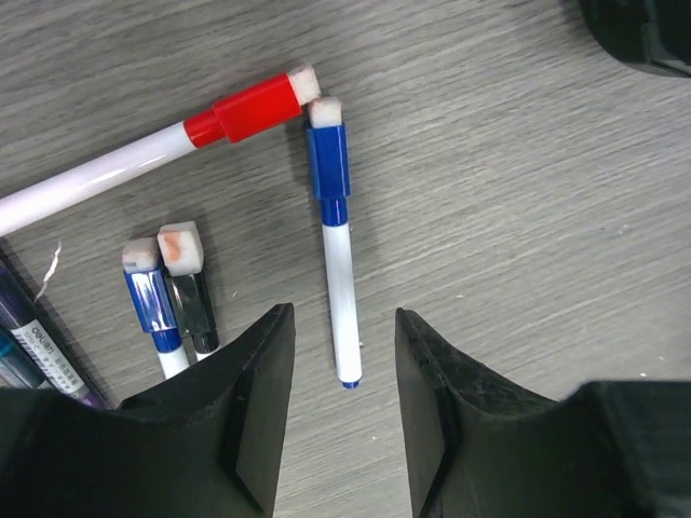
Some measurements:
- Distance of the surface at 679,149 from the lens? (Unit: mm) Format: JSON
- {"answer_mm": 177}
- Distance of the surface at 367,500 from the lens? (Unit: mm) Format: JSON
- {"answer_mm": 228}
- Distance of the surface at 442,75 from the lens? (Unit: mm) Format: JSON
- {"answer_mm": 151}
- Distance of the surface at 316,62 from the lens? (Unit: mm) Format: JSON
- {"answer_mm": 143}
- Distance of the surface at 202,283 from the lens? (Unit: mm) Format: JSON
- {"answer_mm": 156}
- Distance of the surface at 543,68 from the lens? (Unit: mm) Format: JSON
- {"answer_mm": 155}
